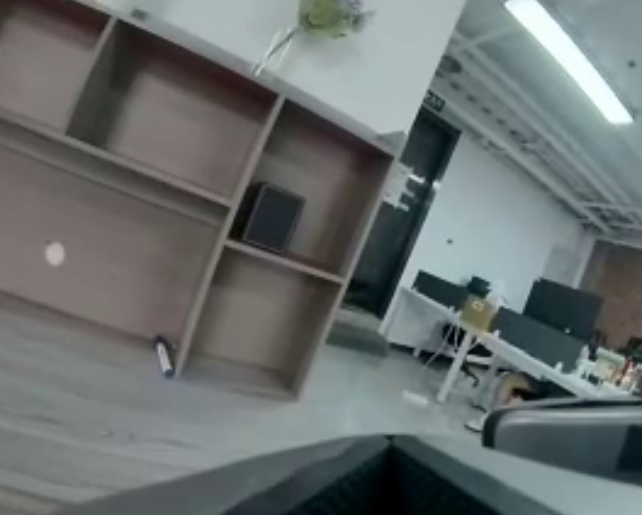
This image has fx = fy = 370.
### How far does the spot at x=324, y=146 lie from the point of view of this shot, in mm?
778 mm.

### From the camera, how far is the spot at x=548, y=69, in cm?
226.8 cm.

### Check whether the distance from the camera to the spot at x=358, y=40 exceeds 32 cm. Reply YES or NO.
YES.

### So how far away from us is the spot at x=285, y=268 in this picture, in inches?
31.9 in.

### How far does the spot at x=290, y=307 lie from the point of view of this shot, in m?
0.831 m.

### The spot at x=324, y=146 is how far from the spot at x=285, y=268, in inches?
10.9 in.

